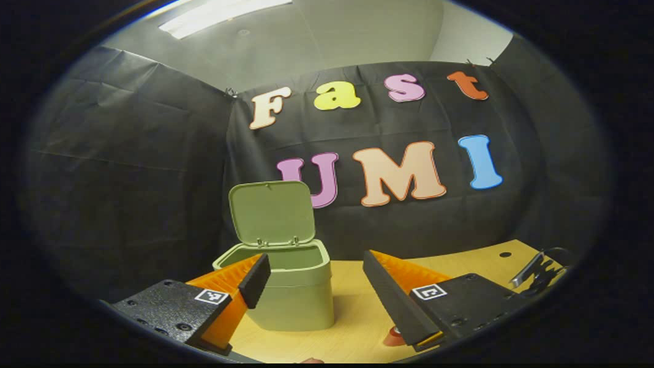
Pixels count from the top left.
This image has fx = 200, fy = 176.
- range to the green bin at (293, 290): 0.268m
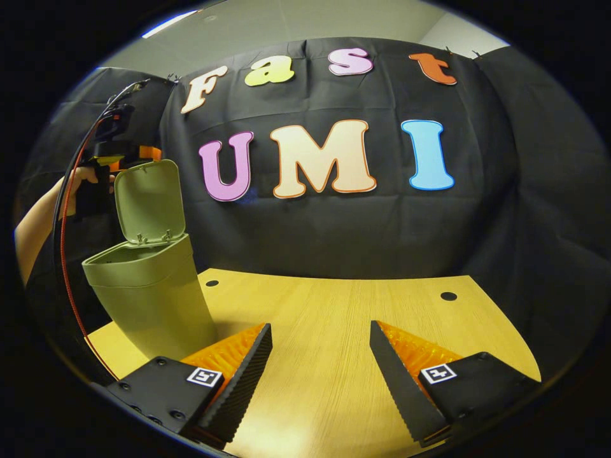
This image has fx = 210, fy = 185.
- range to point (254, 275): 0.806m
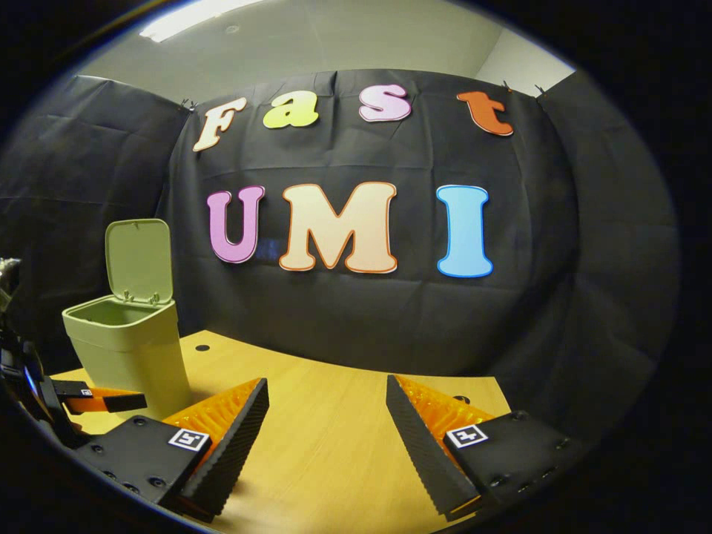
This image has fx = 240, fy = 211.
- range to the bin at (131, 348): 0.214m
